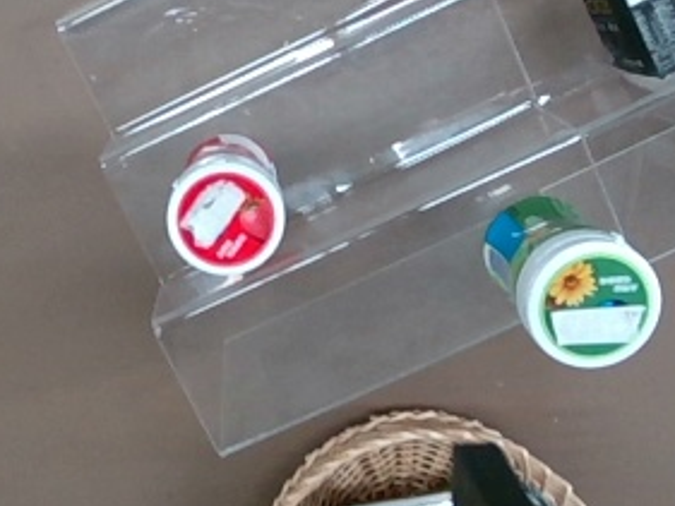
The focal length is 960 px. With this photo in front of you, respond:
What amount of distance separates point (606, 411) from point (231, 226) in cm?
34.2

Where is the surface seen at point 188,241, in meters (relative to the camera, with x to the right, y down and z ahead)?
(-0.064, -0.005, 0.410)

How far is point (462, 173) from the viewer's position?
585 millimetres

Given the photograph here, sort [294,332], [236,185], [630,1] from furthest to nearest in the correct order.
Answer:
[294,332], [630,1], [236,185]

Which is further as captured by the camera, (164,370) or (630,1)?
(164,370)

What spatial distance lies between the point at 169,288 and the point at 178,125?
0.10 meters

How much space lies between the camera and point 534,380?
25.16 inches

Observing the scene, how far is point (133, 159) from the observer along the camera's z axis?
55.5 cm

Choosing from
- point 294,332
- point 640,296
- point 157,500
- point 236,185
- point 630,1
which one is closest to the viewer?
point 640,296

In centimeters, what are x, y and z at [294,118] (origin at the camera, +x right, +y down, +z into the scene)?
(-2.6, -8.1, 57.3)

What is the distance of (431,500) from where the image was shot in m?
0.60

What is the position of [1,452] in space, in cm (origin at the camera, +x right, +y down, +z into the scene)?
(-21.9, 13.0, 62.7)

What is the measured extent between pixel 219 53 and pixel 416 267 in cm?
17.5

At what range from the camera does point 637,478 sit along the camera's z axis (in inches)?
26.20

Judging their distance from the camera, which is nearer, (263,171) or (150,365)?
(263,171)

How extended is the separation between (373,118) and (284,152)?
2.28 inches

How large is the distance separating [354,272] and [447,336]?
0.299ft

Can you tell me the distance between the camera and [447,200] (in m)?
0.58

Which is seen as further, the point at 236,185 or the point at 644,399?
the point at 644,399

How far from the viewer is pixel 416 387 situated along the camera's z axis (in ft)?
2.09

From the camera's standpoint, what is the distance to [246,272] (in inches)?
17.04

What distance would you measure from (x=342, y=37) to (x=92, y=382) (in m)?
0.27

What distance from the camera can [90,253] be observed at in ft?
1.95
